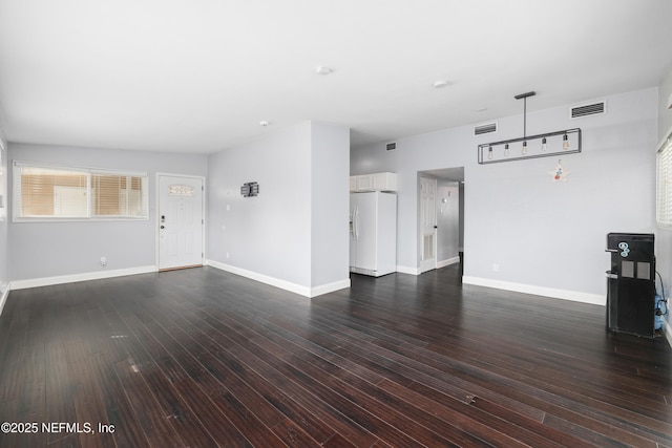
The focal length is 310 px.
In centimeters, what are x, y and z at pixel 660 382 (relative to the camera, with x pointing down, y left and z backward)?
(125, -256, -247)

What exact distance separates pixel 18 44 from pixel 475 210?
234 inches

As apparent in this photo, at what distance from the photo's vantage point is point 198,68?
3074 millimetres

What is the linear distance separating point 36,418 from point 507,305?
4931 mm

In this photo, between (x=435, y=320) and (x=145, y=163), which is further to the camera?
(x=145, y=163)

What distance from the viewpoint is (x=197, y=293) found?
5.20 meters

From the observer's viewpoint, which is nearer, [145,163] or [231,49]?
[231,49]

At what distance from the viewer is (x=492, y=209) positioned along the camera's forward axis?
17.3 ft

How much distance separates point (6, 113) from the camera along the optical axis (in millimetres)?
4180

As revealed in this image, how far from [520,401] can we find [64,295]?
6459 millimetres

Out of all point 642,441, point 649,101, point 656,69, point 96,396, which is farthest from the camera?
point 649,101

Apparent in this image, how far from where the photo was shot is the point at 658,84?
3719mm

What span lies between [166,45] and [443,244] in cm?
666

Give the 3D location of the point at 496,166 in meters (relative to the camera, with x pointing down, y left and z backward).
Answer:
(-0.96, -2.67, -5.22)

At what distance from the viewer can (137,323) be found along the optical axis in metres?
3.79

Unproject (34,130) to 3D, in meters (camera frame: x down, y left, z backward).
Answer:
(-1.49, 4.82, -5.01)

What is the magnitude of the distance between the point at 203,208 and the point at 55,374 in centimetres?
555

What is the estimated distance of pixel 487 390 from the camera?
2355 mm

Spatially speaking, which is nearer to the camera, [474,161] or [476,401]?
[476,401]

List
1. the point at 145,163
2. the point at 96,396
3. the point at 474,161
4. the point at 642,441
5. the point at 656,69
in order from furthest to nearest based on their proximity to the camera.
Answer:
the point at 145,163, the point at 474,161, the point at 656,69, the point at 96,396, the point at 642,441

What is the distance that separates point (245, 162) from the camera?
21.2 feet

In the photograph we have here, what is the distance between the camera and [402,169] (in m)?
6.57

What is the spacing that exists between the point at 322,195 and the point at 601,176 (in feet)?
12.8
